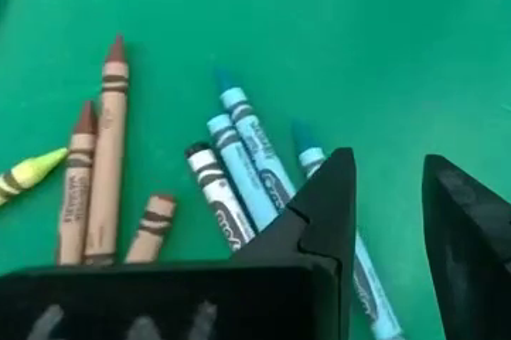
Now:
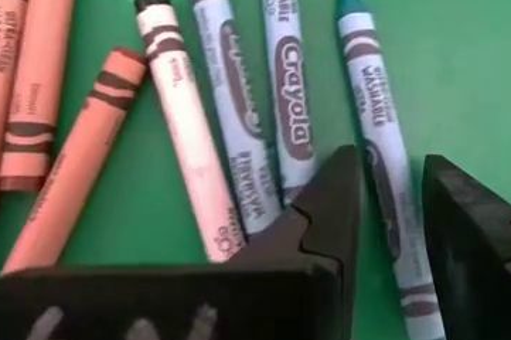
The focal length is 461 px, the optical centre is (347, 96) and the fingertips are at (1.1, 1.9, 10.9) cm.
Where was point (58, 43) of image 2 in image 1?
[114, 196]
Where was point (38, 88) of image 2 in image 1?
[103, 228]
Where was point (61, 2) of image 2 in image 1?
[115, 166]
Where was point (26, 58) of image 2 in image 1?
[94, 208]
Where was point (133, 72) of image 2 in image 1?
[166, 209]
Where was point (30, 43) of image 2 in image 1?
[96, 196]
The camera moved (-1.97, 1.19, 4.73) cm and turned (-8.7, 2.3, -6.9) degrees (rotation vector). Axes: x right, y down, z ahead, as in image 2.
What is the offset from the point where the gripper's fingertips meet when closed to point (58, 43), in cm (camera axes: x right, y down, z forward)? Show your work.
Match in image 1: (114, 196)
Lens distortion: small
With the camera's turn undone = (114, 196) rotated by (8.7, -2.3, 6.9) degrees = (88, 96)
Disparity in y = 96 − 43 = 53 px
Pixels from centre = 96 − 96 = 0 px
Depth = (focal length × move down − pixels from centre × move ahead) / disparity = (461 × 1.19 − 0 × 4.73) / 53 = (548.59 − 0) / 53 = 548.59 / 53 = 10.4 cm
Right of the camera = (x − centre x) × depth / focal length = (58 − 347) × 10.4 / 461 = -6.5 cm
Down from the camera = (y − centre y) × depth / focal length = (43 − 96) × 10.4 / 461 = -1.2 cm
Offset = (right, down, depth) − fingertips = (-6.5, -1.2, 10.4) − (1.1, 1.9, 10.9) = (-7.6, -3.1, -0.5) cm
Is that point where the fingertips would close? no
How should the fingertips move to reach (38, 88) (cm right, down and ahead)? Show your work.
Match in image 1: (103, 228)
Lens distortion: small
With the camera's turn undone = (103, 228) rotated by (8.7, -2.3, 6.9) degrees = (76, 126)
Disparity in x = 76 − 38 = 38 px
Pixels from centre = 76 − 347 = -271 px
Depth = (focal length × move right − pixels from centre × move ahead) / disparity = (461 × (-1.97) − (-271) × 4.73) / 38 = (-908.17 − (-1281.83)) / 38 = 373.66 / 38 = 9.8 cm
Right of the camera = (x − centre x) × depth / focal length = (38 − 347) × 9.8 / 461 = -6.6 cm
Down from the camera = (y − centre y) × depth / focal length = (88 − 96) × 9.8 / 461 = -0.2 cm
Offset = (right, down, depth) − fingertips = (-6.6, -0.2, 9.8) − (1.1, 1.9, 10.9) = (-7.7, -2.1, -1.1) cm
Is that point where the fingertips would close? no
